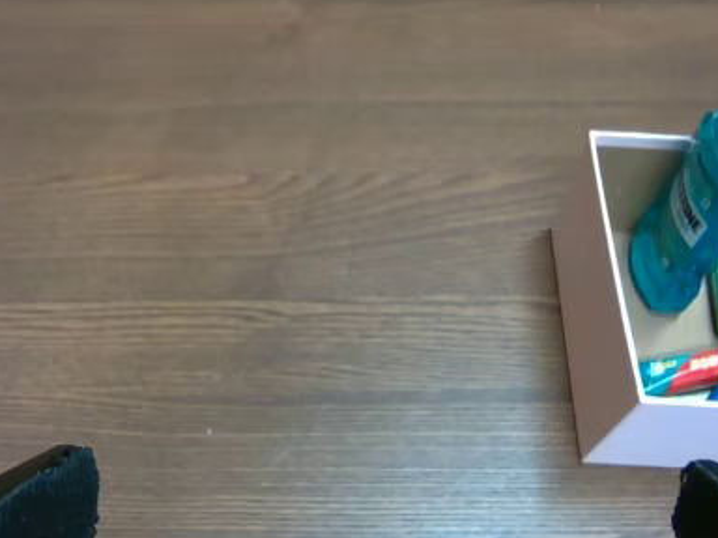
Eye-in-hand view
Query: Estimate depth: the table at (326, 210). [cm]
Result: ~48.3 cm
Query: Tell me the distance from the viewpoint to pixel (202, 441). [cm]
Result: ~38.2 cm
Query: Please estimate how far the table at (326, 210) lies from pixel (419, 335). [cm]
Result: ~13.1 cm
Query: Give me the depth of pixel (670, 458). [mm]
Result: ~348 mm
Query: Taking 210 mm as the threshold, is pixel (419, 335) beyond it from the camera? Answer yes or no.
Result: yes
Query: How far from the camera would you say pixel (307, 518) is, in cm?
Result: ~35.5 cm
